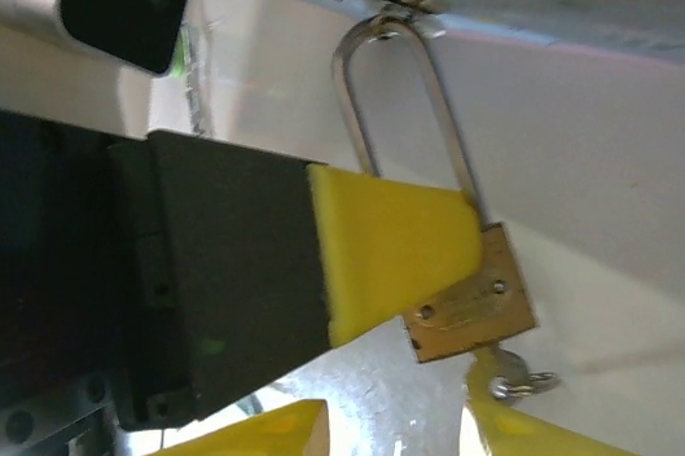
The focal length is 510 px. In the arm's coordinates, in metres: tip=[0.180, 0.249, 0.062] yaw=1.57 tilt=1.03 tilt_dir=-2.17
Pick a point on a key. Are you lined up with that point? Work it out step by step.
Key: pixel (510, 381)
Spot straight below the gripper: (570, 384)
Offset right in the picture: about -0.012 m
Offset up in the picture: about 0.000 m
Picture right, in the arm's axes = (cos(yaw), sin(yaw)) = (cos(1.57), sin(1.57)) = (0.001, 1.000)
Picture up, in the arm's axes = (-sin(yaw), cos(yaw)) = (-1.000, 0.001)
Move = offset right * picture right + offset up * picture up = -0.012 * (0.001, 1.000) + 0.000 * (-1.000, 0.001) = (0.000, -0.012) m
Target = tip + move = (0.180, 0.249) + (0.000, -0.012) = (0.180, 0.237) m
Length of the move = sqrt(0.000^2 + (-0.012)^2) = 0.012 m
Lined up (within 0.02 m)? 0.012 < 0.02, so yes
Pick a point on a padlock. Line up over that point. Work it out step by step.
Padlock: pixel (475, 301)
Spot straight below the gripper: (570, 384)
Offset right in the picture: about -0.005 m
Offset up in the picture: about 0.022 m
Picture right, in the arm's axes = (cos(yaw), sin(yaw)) = (cos(1.57), sin(1.57)) = (0.001, 1.000)
Picture up, in the arm's axes = (-sin(yaw), cos(yaw)) = (-1.000, 0.001)
Move = offset right * picture right + offset up * picture up = -0.005 * (0.001, 1.000) + 0.022 * (-1.000, 0.001) = (-0.022, -0.005) m
Target = tip + move = (0.180, 0.249) + (-0.022, -0.005) = (0.158, 0.244) m
Length of the move = sqrt((-0.022)^2 + (-0.005)^2) = 0.023 m
Already lined up (within 0.02 m)? 0.023 >= 0.02, so no
